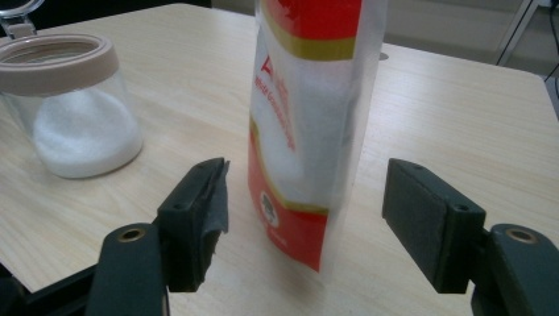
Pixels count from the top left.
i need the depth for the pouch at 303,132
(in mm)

109mm.

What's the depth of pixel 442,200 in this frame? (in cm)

7.2cm.

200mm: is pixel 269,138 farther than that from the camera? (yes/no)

No.

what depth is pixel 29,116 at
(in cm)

19.4cm.

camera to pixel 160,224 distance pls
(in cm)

6.9cm.

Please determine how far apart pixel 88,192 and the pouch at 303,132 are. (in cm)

19.5cm.

